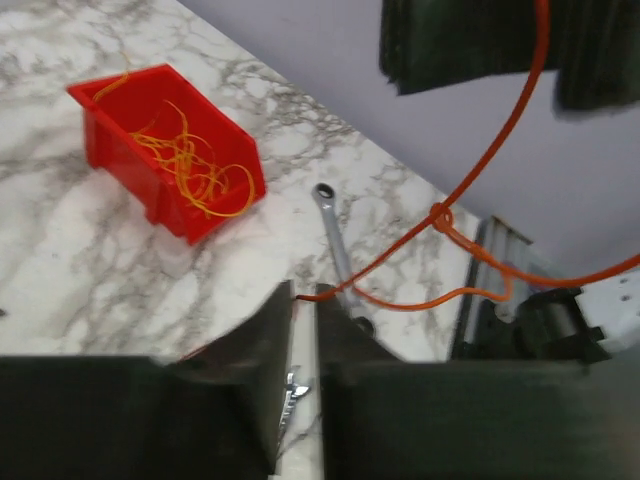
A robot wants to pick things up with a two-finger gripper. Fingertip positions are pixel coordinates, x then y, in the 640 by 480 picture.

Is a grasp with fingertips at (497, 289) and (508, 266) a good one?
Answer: No

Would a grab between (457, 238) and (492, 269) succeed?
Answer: No

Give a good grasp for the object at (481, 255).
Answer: [[469, 269], [478, 241]]

